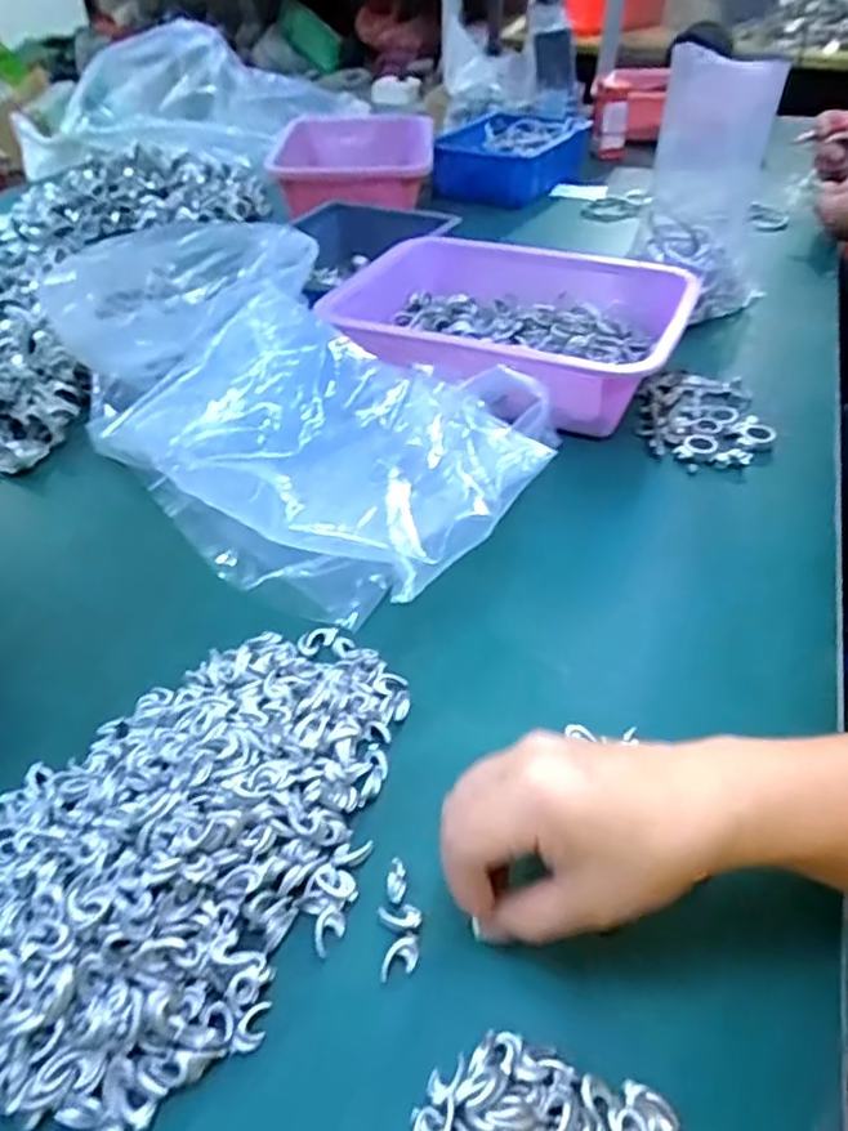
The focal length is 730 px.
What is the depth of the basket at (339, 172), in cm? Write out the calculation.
Endpoints: (265, 168), (432, 160)
Actual size: about 24.7 cm
Size in the image = sqrt((432 - 265)^2 + (168 - 160)^2) = 167 px
Depth = focal length * actual size / size in the image = 730 * 24.7 / 167 = 108.0 cm
